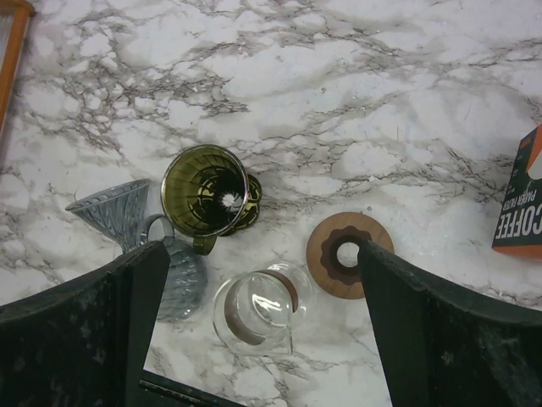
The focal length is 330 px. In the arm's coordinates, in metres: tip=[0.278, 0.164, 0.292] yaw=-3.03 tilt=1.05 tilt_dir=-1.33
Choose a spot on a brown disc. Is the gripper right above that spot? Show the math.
Brown disc: pixel (343, 228)
Spot straight below the gripper: (317, 256)
Gap right in the picture ≈ 0.032 m
Gap up in the picture ≈ 0.032 m
Picture right, in the arm's axes = (cos(yaw), sin(yaw)) = (cos(-3.03), sin(-3.03)) = (-0.994, -0.111)
Picture up, in the arm's axes = (-sin(yaw), cos(yaw)) = (0.111, -0.994)
Move = gap right * picture right + gap up * picture up = 0.032 * (-0.994, -0.111) + 0.032 * (0.111, -0.994) = (-0.028, -0.035) m
Goal = tip + move = (0.278, 0.164) + (-0.028, -0.035) = (0.250, 0.129) m
Length of the move = sqrt((-0.028)^2 + (-0.035)^2) = 0.045 m
Lined up (within 0.02 m)? 0.045 >= 0.02, so no
